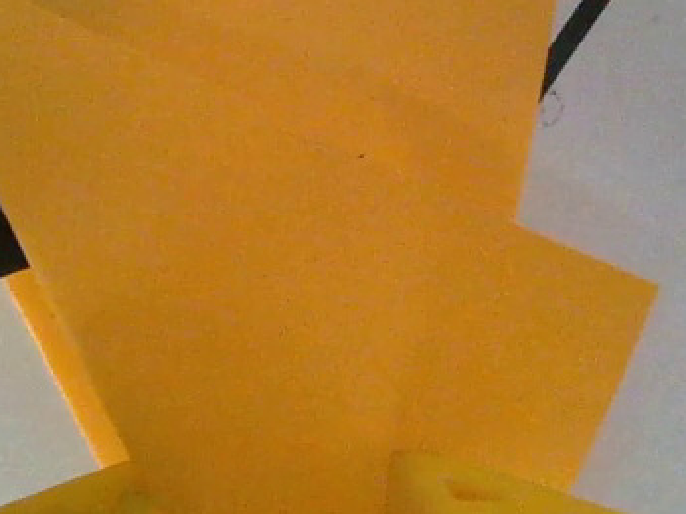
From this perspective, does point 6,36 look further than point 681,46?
No

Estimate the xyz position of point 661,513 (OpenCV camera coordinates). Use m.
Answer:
(0.048, 0.039, 0.127)

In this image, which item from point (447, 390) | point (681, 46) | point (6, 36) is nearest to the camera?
point (6, 36)

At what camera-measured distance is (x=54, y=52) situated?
0.247 ft

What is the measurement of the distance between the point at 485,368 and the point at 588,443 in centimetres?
2.1

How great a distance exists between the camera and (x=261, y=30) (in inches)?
4.72

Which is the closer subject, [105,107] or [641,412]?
[105,107]

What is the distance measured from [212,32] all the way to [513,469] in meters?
0.080

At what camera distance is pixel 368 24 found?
0.126m

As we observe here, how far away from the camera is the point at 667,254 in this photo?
132 mm

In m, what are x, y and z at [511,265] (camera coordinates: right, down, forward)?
(0.026, 0.001, 0.124)

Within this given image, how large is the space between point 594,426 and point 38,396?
8.5 cm

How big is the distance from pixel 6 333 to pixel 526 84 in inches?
3.67

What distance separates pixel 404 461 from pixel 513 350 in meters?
0.040

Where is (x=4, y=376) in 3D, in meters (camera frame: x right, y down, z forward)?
(-0.052, 0.018, 0.116)

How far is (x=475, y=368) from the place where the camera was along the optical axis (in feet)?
0.390

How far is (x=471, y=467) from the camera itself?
0.285ft

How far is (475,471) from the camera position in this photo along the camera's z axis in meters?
0.086

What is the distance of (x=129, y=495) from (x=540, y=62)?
0.096m

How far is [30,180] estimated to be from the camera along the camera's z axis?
74 mm

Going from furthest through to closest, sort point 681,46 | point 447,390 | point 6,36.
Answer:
point 681,46 > point 447,390 > point 6,36

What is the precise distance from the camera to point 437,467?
87 mm
